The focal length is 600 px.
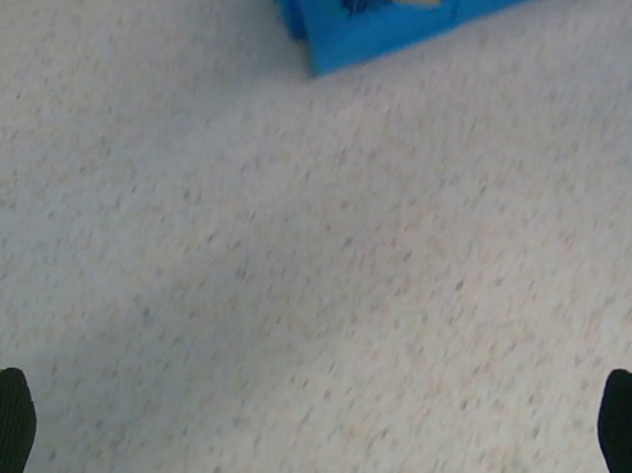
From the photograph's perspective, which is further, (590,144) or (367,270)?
(590,144)

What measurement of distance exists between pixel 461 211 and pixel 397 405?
13.1 centimetres

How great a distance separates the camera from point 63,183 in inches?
16.67

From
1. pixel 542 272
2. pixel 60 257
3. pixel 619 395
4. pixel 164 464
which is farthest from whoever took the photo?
pixel 60 257

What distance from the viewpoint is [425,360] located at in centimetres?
35.5

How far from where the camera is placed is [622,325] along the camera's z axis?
0.355m

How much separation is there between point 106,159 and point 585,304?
1.106 feet

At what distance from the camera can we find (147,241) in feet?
1.311

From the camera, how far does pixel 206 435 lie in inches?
13.66

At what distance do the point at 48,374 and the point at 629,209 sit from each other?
38.1cm

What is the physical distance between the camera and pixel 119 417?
354mm

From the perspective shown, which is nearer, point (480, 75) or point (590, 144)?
point (590, 144)

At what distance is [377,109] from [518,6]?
150 mm

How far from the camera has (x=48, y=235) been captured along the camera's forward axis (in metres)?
0.407

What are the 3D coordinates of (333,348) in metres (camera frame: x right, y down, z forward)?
(0.010, 0.066, 0.362)

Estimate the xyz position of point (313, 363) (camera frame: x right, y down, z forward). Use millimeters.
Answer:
(-2, 75, 359)

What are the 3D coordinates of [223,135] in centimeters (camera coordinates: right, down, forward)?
(-6.8, -7.5, 43.1)

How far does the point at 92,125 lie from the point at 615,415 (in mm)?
427

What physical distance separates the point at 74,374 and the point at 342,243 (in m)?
0.184

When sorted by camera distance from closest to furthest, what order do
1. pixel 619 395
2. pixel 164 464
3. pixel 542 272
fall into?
pixel 619 395 < pixel 164 464 < pixel 542 272

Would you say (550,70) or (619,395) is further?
(550,70)

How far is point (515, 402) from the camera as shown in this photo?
343 mm

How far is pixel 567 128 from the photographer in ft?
1.355
